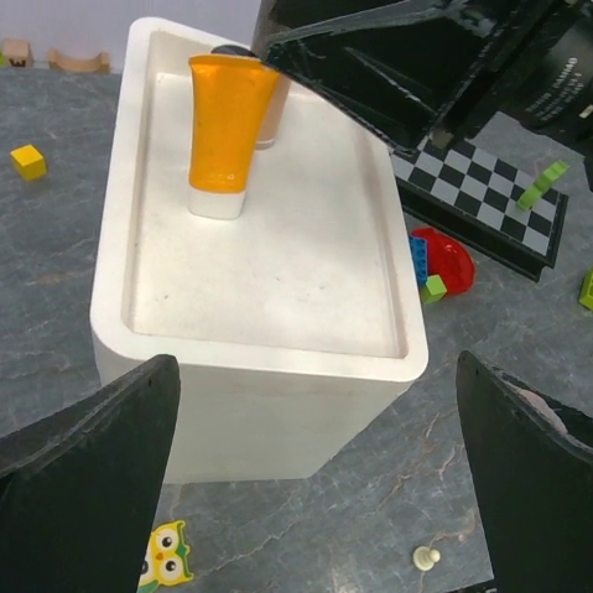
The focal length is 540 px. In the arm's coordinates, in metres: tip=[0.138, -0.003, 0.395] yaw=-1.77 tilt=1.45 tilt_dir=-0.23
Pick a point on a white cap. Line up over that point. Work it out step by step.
White cap: pixel (211, 204)
Going straight down, the gripper lands at: (205, 548)
Offset right in the image ≈ -0.034 m
Offset up in the image ≈ 0.168 m
Image right, in the arm's axes = (cos(yaw), sin(yaw)) = (cos(-1.77), sin(-1.77)) = (-0.198, -0.980)
Image up, in the arm's axes = (-sin(yaw), cos(yaw)) = (0.980, -0.198)
Move = offset right × image right + offset up × image up = -0.034 × (-0.198, -0.980) + 0.168 × (0.980, -0.198) = (0.171, 0.000) m
Target = tip + move = (0.138, -0.003) + (0.171, 0.000) = (0.309, -0.003) m
Distance to move = √(0.171² + 0.000²) = 0.171 m
Lined up already (within 0.02 m)? 0.171 ≥ 0.02, so no
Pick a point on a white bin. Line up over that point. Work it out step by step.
White bin: pixel (269, 294)
Going straight down, the gripper lands at: (205, 548)
Offset right in the image ≈ 0.009 m
Offset up in the image ≈ 0.118 m
Image right, in the arm's axes = (cos(yaw), sin(yaw)) = (cos(-1.77), sin(-1.77)) = (-0.198, -0.980)
Image up, in the arm's axes = (-sin(yaw), cos(yaw)) = (0.980, -0.198)
Move = offset right × image right + offset up × image up = 0.009 × (-0.198, -0.980) + 0.118 × (0.980, -0.198) = (0.114, -0.032) m
Target = tip + move = (0.138, -0.003) + (0.114, -0.032) = (0.252, -0.035) m
Distance to move = √(0.114² + (-0.032)²) = 0.118 m
Lined up already (within 0.02 m)? 0.118 ≥ 0.02, so no
